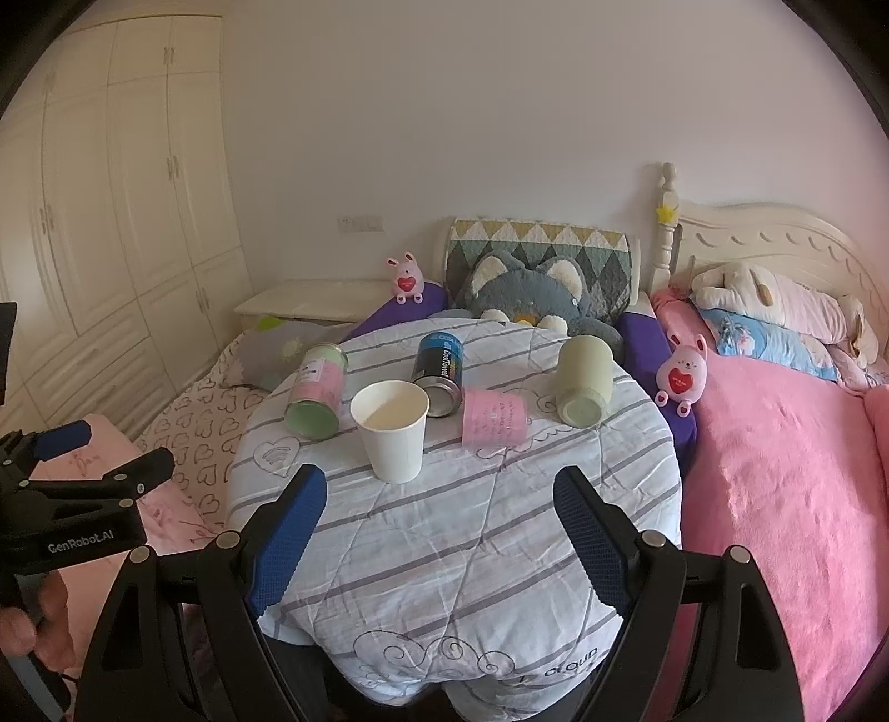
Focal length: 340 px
[INFO] the pink cup est. width: 7cm
[INFO] which nearer the blue can or the small pink bunny toy at (x=683, y=372): The blue can
[INFO] the blue can - width: 6cm
